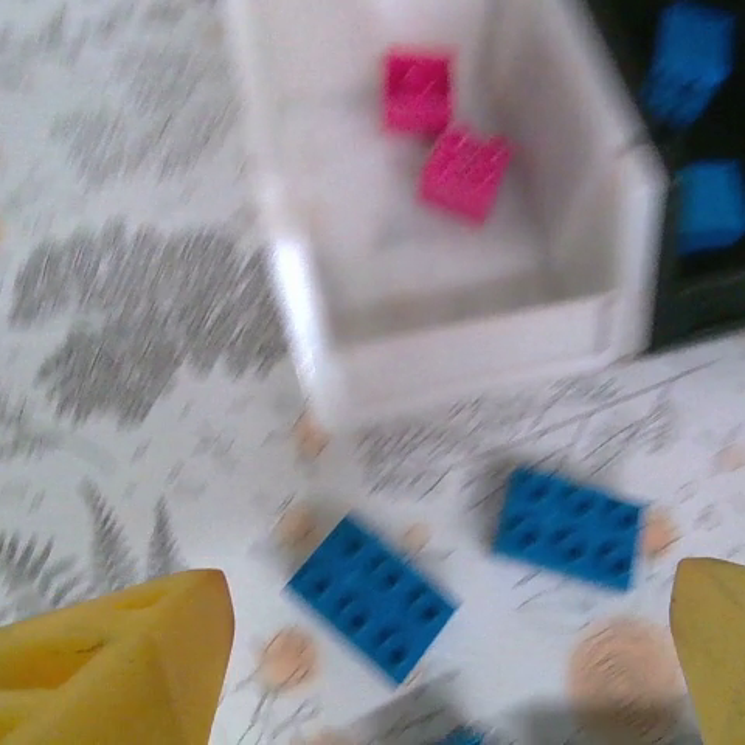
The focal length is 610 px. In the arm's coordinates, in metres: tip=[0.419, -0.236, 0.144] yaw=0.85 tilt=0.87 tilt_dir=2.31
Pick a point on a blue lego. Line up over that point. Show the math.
Blue lego: pixel (357, 582)
Going straight down, the gripper lands at: (409, 615)
Gap right in the picture ≈ -0.017 m
Gap up in the picture ≈ 0.010 m
Picture right, in the arm's axes = (cos(yaw), sin(yaw)) = (cos(0.85), sin(0.85)) = (0.660, 0.751)
Picture up, in the arm's axes = (-sin(yaw), cos(yaw)) = (-0.751, 0.660)
Move = gap right × picture right + gap up × picture up = -0.017 × (0.660, 0.751) + 0.010 × (-0.751, 0.660) = (-0.019, -0.006) m
Target = tip + move = (0.419, -0.236) + (-0.019, -0.006) = (0.400, -0.242) m
Distance to move = √((-0.019)² + (-0.006)²) = 0.01992 m
Lined up to begin with (within 0.02 m)? 0.01992 < 0.02, so yes
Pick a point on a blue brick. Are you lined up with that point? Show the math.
Blue brick: pixel (716, 221)
Going straight down, the gripper lands at: (409, 615)
Gap right in the picture ≈ 0.121 m
Gap up in the picture ≈ 0.145 m
Picture right, in the arm's axes = (cos(yaw), sin(yaw)) = (cos(0.85), sin(0.85)) = (0.660, 0.751)
Picture up, in the arm's axes = (-sin(yaw), cos(yaw)) = (-0.751, 0.660)
Move = gap right × picture right + gap up × picture up = 0.121 × (0.660, 0.751) + 0.145 × (-0.751, 0.660) = (-0.029, 0.187) m
Target = tip + move = (0.419, -0.236) + (-0.029, 0.187) = (0.390, -0.049) m
Distance to move = √((-0.029)² + 0.187²) = 0.189 m
Lined up (within 0.02 m)? 0.189 ≥ 0.02, so no
